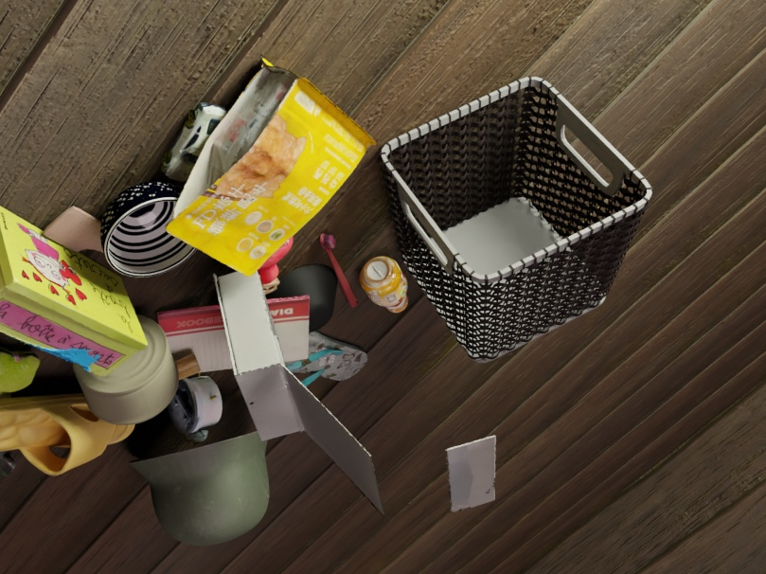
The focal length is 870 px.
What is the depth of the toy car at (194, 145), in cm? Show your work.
Opposite edges: (213, 104), (169, 179)
Actual span across the view ≈ 9.8 cm
Span in pixels = √((213 − 169)² + (179 − 104)²) = 87 px
Depth = focal length × actual span / span in pixels = 870 × 9.8 / 87 = 98.0 cm
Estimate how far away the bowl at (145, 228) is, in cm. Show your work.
Opposite edges: (148, 181), (147, 277)
Actual span across the view ≈ 11.1 cm
Span in pixels = √((148 − 147)² + (277 − 181)²) = 96 px
Depth = focal length × actual span / span in pixels = 870 × 11.1 / 96 = 100.6 cm
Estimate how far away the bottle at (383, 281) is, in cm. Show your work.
Opposite edges: (388, 256), (388, 311)
Actual span across the view ≈ 8.2 cm
Span in pixels = 311 − 256 = 55 px
Depth = focal length × actual span / span in pixels = 870 × 8.2 / 55 = 129.7 cm
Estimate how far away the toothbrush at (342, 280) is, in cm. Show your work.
Opposite edges: (322, 232), (357, 305)
Actual span across the view ≈ 11.7 cm
Span in pixels = √((357 − 322)² + (305 − 232)²) = 81 px
Depth = focal length × actual span / span in pixels = 870 × 11.7 / 81 = 125.7 cm
